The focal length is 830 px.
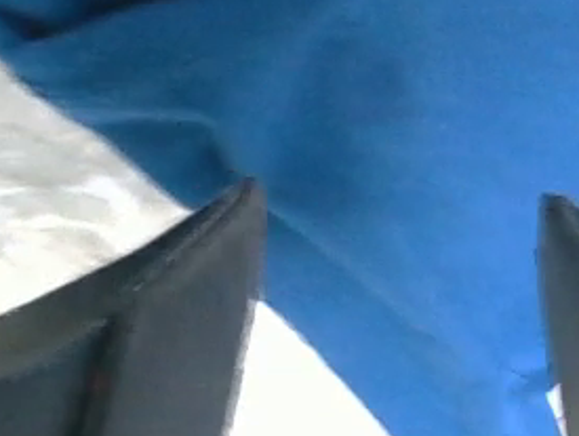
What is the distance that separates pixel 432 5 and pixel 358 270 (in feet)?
0.251

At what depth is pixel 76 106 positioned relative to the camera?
0.176 m

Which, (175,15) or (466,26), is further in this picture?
(466,26)

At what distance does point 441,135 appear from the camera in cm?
20.8

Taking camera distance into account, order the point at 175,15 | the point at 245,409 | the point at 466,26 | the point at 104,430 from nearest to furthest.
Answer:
1. the point at 104,430
2. the point at 175,15
3. the point at 466,26
4. the point at 245,409

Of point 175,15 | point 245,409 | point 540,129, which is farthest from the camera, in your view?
point 245,409

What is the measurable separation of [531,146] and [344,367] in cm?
10.5

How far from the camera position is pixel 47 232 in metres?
0.217

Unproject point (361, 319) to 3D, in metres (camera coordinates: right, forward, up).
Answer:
(0.022, 0.253, -0.030)

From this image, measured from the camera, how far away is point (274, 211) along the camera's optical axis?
204 millimetres

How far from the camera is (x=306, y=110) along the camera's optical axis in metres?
0.188

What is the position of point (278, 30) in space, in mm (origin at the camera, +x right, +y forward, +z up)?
(-2, 174, 40)

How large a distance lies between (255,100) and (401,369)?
141 millimetres

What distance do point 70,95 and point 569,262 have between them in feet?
0.348

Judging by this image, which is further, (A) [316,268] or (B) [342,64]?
(A) [316,268]

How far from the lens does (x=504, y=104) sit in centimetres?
21.0

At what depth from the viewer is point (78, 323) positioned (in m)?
0.092

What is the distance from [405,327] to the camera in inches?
9.98

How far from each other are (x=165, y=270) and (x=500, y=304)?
6.58 inches

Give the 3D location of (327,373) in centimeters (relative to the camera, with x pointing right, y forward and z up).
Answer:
(1.4, 29.6, -5.3)

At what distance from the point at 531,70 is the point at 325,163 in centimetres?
6.0

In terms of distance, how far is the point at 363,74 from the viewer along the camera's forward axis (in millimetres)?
189
